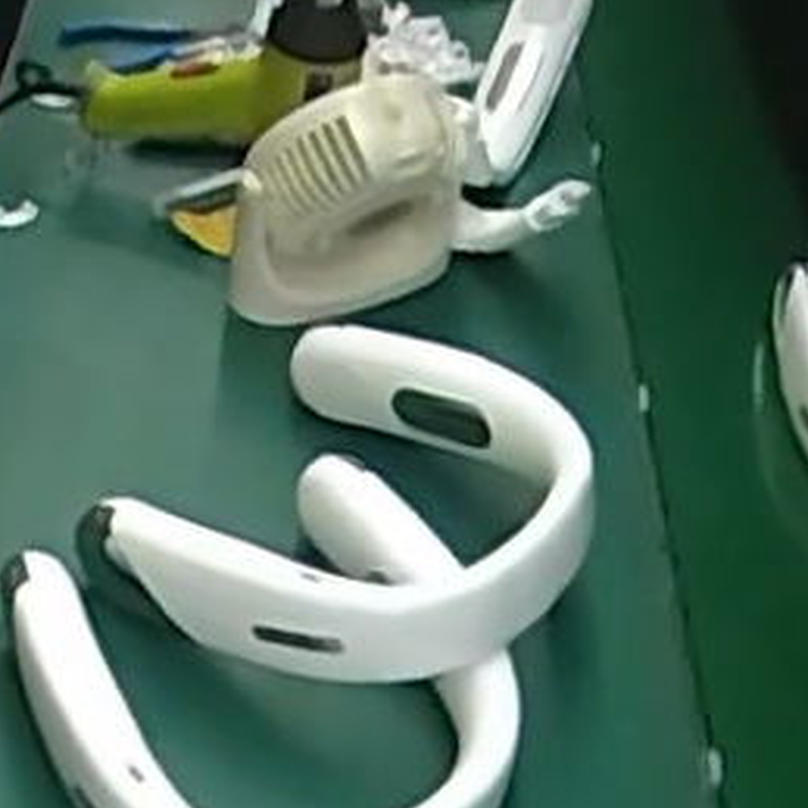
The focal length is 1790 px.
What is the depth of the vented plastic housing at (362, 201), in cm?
100.8
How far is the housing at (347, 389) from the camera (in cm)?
84.9
